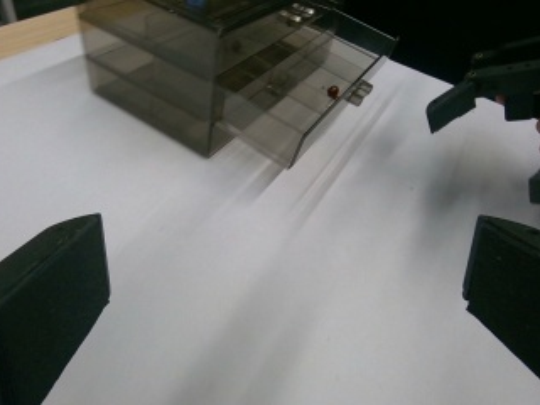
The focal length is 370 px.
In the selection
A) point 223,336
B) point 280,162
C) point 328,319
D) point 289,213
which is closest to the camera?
point 223,336

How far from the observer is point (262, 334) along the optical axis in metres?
0.214

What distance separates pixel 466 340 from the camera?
0.240 meters

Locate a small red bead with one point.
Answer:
(333,93)

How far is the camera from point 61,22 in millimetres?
416

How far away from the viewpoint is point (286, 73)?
34.5cm

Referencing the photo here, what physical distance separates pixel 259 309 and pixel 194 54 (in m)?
0.169

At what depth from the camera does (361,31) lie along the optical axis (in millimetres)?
394

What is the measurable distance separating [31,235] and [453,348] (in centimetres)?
27.5

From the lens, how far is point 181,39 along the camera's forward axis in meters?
0.237

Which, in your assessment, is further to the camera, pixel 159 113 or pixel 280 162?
pixel 159 113

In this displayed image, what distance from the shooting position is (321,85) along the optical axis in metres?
0.405

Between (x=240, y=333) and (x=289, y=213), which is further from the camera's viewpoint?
(x=289, y=213)

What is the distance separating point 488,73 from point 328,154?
13.4 centimetres

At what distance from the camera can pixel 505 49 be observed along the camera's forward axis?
0.908 ft

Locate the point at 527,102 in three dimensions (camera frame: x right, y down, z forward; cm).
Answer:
(19.1, -7.5, 27.9)

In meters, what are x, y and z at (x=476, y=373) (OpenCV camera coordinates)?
(0.125, 0.104, 0.226)

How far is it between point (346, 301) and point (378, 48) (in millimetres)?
283
